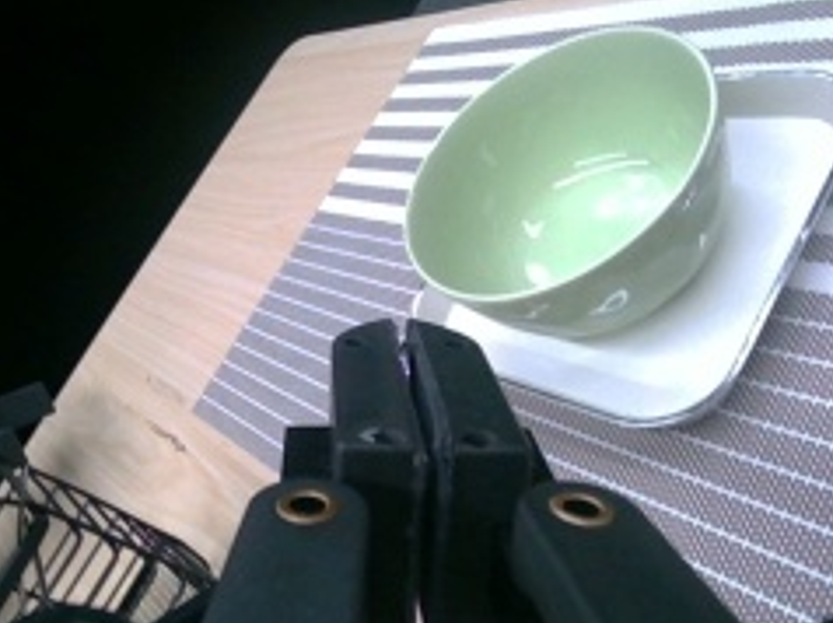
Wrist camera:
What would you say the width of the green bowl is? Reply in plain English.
The estimated width of the green bowl is 117 millimeters.

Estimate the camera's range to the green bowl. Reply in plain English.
In this image, the depth of the green bowl is roughly 328 millimeters.

